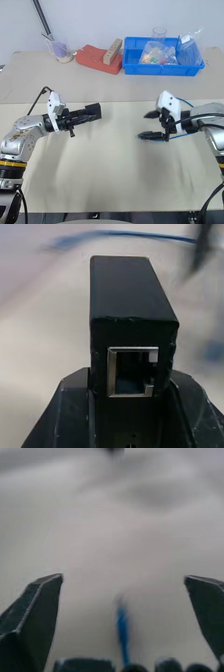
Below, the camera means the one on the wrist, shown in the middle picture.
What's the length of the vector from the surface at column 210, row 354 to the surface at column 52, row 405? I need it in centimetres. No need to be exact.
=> It comes to 21 centimetres.
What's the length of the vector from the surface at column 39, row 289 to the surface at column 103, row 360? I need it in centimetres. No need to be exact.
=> It comes to 26 centimetres.
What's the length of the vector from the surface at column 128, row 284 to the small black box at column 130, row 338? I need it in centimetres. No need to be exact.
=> It comes to 2 centimetres.
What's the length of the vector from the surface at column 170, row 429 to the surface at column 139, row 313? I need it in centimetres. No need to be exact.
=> It comes to 3 centimetres.
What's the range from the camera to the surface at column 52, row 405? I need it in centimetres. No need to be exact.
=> The depth is 7 centimetres.
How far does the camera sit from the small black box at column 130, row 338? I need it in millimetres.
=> The camera is 73 millimetres from the small black box at column 130, row 338.
